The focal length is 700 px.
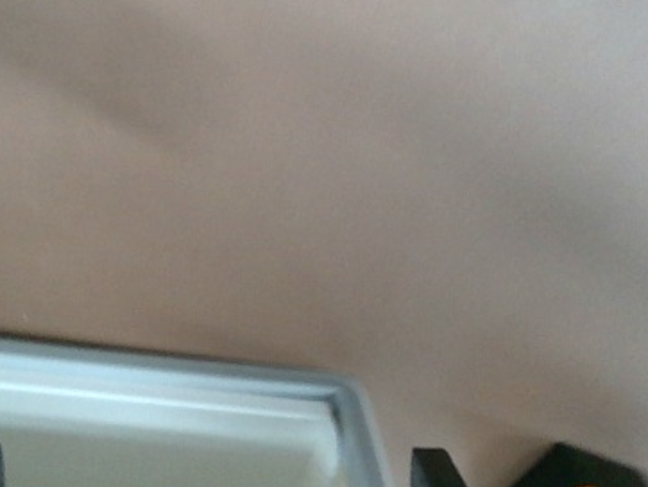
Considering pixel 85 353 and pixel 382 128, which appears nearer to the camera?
pixel 382 128

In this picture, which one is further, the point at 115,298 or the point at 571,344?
the point at 571,344

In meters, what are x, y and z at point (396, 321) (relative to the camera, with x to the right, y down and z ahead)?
(0.036, 0.040, 0.362)

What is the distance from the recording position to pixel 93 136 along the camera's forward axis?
0.284 m

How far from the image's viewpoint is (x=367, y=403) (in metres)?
0.373

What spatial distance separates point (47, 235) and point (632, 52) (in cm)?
26.3

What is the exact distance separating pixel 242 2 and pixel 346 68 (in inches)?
1.96

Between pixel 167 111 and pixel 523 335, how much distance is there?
0.219m

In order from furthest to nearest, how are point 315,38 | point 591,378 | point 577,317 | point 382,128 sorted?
point 591,378, point 577,317, point 382,128, point 315,38

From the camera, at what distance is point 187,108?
0.282 metres

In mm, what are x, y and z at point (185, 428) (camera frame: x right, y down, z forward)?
(-72, 95, 354)

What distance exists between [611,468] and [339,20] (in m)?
0.322

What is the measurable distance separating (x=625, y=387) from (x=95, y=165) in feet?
1.030

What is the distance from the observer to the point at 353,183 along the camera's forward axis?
1.025 ft

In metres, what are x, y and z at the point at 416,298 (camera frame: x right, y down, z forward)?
(0.045, 0.027, 0.355)

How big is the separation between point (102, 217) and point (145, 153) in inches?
1.54

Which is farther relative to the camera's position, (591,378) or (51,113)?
(591,378)

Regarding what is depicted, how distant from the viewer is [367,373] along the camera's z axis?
382 mm

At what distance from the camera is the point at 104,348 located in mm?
351

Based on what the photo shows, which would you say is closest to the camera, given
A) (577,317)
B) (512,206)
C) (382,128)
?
(382,128)

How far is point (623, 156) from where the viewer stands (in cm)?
32.2

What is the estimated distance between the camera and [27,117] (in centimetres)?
27.5

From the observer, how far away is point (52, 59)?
26.3cm
